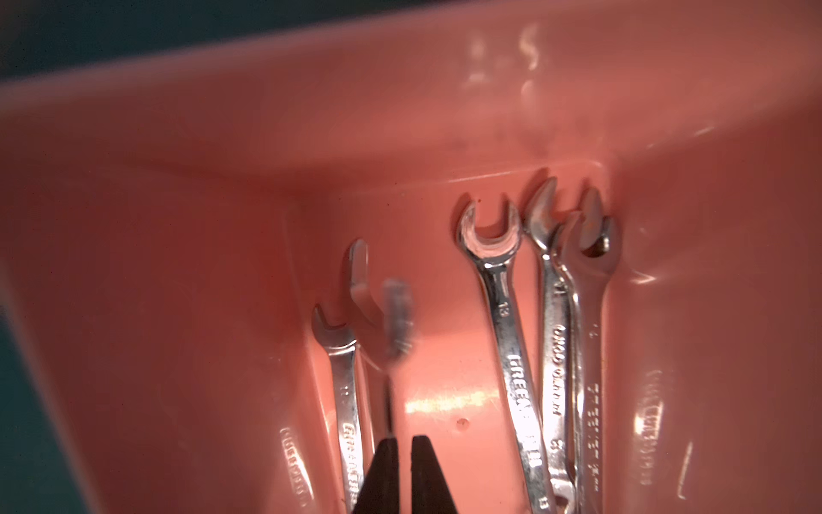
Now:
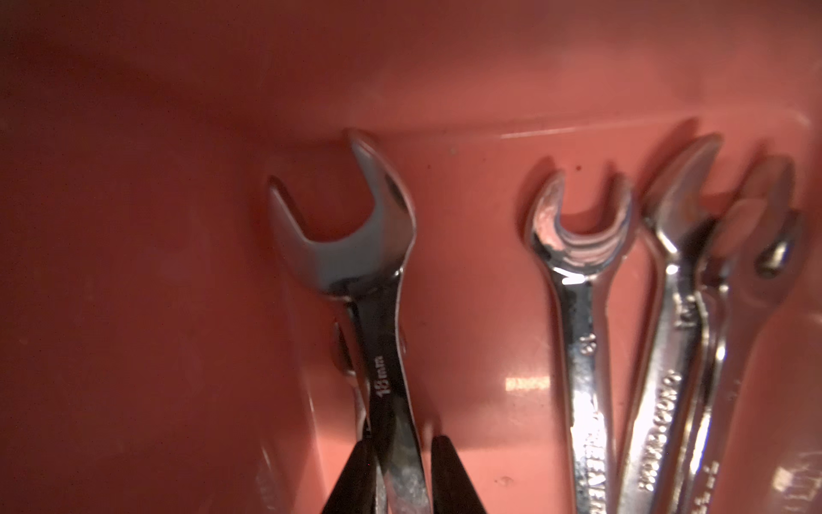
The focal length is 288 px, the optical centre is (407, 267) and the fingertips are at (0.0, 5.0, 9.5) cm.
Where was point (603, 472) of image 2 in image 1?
[527, 398]
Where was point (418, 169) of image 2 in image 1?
[382, 207]
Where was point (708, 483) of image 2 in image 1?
[595, 400]
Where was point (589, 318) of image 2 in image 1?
[503, 292]
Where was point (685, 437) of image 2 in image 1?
[573, 368]
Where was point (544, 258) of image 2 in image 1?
[471, 256]
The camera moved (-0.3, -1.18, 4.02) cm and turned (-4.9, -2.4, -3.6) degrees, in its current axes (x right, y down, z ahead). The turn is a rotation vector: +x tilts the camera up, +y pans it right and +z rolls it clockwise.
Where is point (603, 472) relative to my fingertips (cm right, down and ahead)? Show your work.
Match in image 1: (527, 398)
Lens distortion: small
With the camera's turn undone = (527, 398) rotated by (4.9, 2.4, 3.6) degrees = (529, 379)
Disparity in y = 379 - 472 = -93 px
Pixels from centre = 379 - 267 = 112 px
Depth = (focal length * move down - pixels from centre * move ahead) / disparity = (288 * (-1.18) - 112 * 4.02) / (-93) = (-339.84 - 450.24) / (-93) = -790.08 / (-93) = 8.5 cm
Right of the camera: about 5.8 cm
Down from the camera: about 5.7 cm
Offset = (right, down, depth) - fingertips = (5.8, 5.7, 8.5) - (0.0, 5.0, 9.5) = (5.8, 0.7, -1.0) cm
Between the fingers? no
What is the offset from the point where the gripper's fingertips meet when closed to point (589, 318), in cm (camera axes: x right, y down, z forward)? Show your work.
Match in image 1: (503, 292)
Lens distortion: small
With the camera's turn undone = (503, 292) rotated by (4.9, 2.4, 3.6) degrees = (515, 274)
Disparity in x = 515 - 589 = -74 px
Pixels from centre = 515 - 407 = 108 px
Depth = (focal length * move right - pixels from centre * move ahead) / disparity = (288 * (-0.3) - 108 * 4.02) / (-74) = (-86.4 - 434.16) / (-74) = -520.56 / (-74) = 7.0 cm
Right of the camera = (x - centre x) * depth / focal length = (589 - 407) * 7.0 / 288 = 4.4 cm
Down from the camera = (y - centre y) * depth / focal length = (318 - 267) * 7.0 / 288 = 1.2 cm
Offset = (right, down, depth) - fingertips = (4.4, 1.2, 7.0) - (0.0, 5.0, 9.5) = (4.4, -3.8, -2.5) cm
Between the fingers? no
